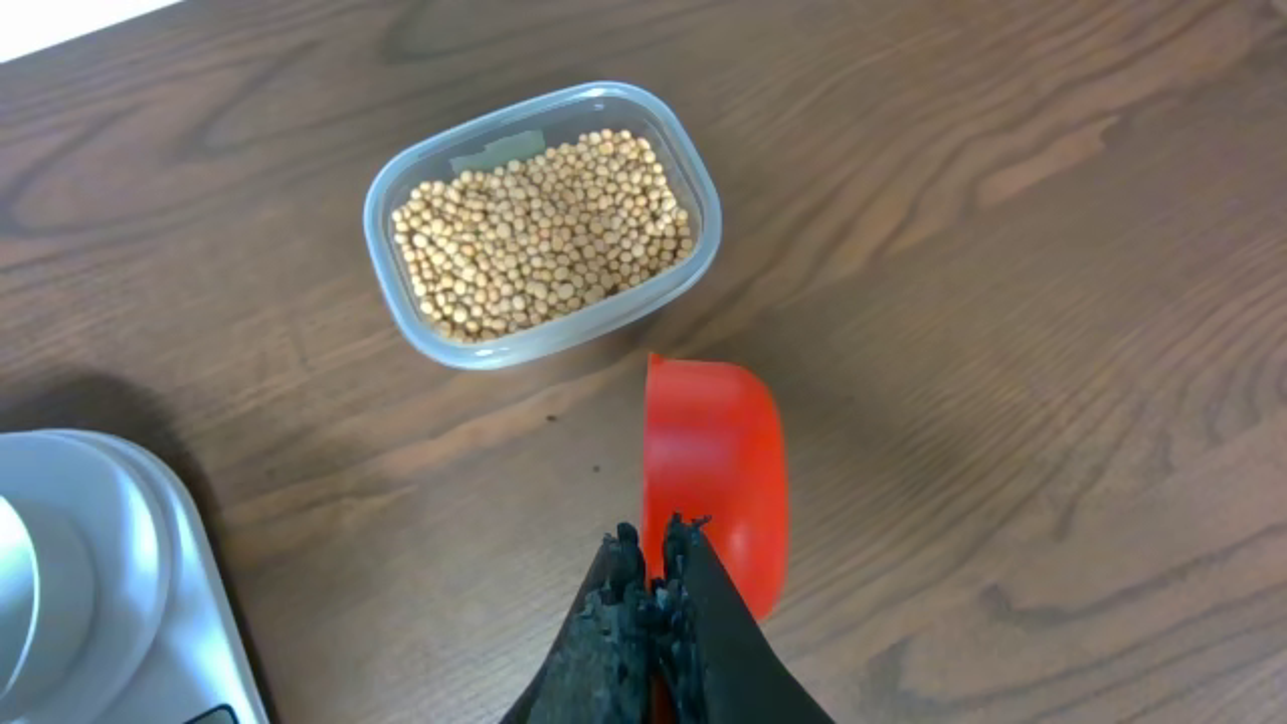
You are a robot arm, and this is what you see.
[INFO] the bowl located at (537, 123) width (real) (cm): 15.8
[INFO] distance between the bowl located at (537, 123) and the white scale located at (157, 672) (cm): 30.9
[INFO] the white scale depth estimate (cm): 29.0
